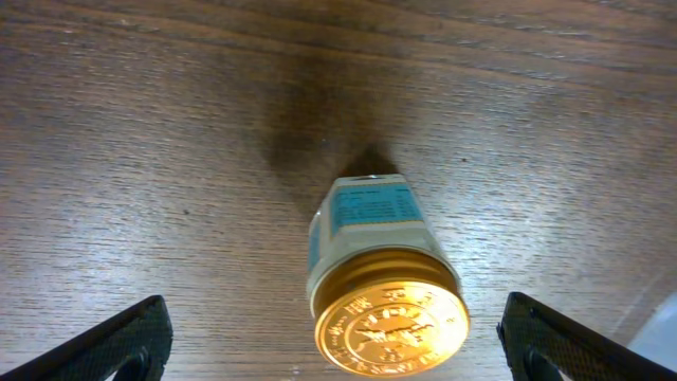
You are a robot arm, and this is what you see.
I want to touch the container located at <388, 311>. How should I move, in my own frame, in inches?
right: 0.5, up: 0.4, back: 0.4
